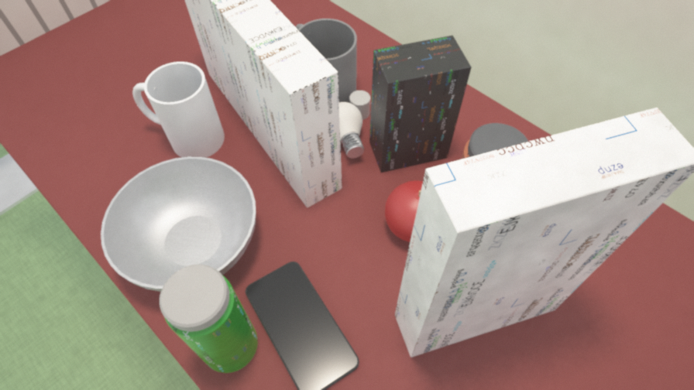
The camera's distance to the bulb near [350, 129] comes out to 65.3 cm.
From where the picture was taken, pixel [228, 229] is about 61.1 cm away.
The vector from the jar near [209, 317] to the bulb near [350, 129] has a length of 33.9 cm.
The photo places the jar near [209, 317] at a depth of 39.8 cm.
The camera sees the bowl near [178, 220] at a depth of 62.1 cm.
